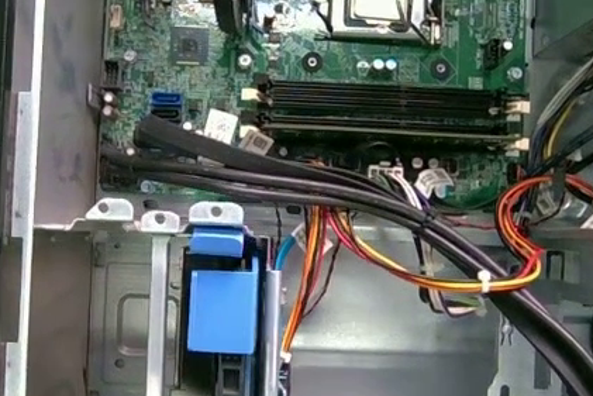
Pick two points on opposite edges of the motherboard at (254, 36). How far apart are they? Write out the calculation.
Physical size ≈ 24.6 cm
Opposite edges: (104, 34), (524, 42)
Apparent size = √((524 − 104)² + (42 − 34)²) = 420 px
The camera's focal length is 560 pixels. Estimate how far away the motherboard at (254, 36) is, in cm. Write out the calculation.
Depth = focal length × physical size / apparent size = 560 × 24.6 / 420 = 32.8 cm
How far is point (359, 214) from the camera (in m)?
0.334
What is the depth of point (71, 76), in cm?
26.9
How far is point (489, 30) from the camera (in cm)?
32.5
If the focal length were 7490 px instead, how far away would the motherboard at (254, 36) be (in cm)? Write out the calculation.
Depth = focal length × physical size / apparent size = 7490 × 24.6 / 420 = 438.7 cm
